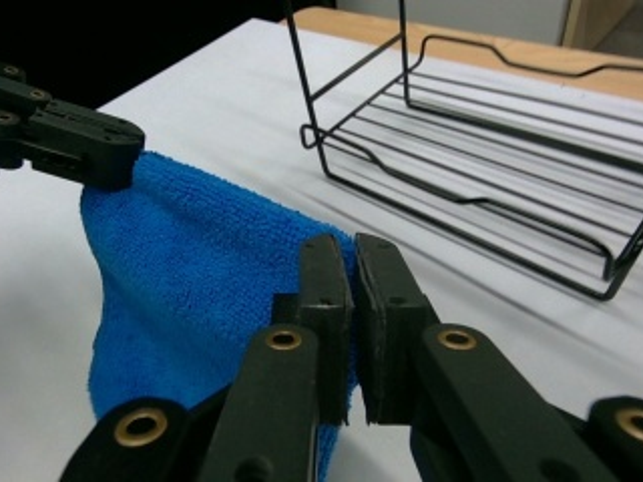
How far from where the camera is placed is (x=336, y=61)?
0.460m

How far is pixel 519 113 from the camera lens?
1.127ft

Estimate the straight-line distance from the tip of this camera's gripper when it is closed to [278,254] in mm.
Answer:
19

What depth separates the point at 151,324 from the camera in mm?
169

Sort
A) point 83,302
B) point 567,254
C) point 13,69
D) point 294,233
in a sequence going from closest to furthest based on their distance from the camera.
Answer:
point 294,233
point 13,69
point 567,254
point 83,302

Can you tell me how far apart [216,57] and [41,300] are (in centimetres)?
35.7

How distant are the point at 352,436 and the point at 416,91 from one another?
0.300m

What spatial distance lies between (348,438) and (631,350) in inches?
5.49

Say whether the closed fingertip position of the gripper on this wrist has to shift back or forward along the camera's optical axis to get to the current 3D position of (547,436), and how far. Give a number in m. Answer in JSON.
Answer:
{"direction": "back", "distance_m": 0.062}

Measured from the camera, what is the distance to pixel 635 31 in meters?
1.505

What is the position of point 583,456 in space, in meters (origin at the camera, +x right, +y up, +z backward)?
(0.028, -0.023, -0.047)

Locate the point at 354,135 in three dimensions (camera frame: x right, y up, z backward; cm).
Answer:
(2.7, 8.8, -36.4)

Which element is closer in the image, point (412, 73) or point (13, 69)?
point (13, 69)

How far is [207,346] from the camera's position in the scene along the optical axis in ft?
0.469

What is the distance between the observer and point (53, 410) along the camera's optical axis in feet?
0.787

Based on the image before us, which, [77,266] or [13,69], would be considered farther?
[77,266]

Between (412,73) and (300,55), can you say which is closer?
(300,55)

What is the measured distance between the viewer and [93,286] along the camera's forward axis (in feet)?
0.984

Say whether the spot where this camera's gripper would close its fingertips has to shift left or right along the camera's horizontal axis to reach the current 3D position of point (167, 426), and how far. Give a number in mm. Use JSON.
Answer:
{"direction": "left", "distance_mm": 25}

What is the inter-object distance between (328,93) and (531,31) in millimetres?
1224

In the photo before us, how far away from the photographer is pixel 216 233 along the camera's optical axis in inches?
5.76

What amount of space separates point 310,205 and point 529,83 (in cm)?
21.6

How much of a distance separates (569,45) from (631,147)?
1.262m

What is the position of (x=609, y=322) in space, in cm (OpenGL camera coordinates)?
(14.2, -4.0, -21.9)

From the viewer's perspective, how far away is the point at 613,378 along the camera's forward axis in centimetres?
20.1

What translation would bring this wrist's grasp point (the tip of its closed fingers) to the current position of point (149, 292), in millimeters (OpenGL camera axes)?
(-68, -12, -45)

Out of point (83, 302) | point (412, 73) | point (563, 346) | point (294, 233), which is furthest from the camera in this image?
point (412, 73)
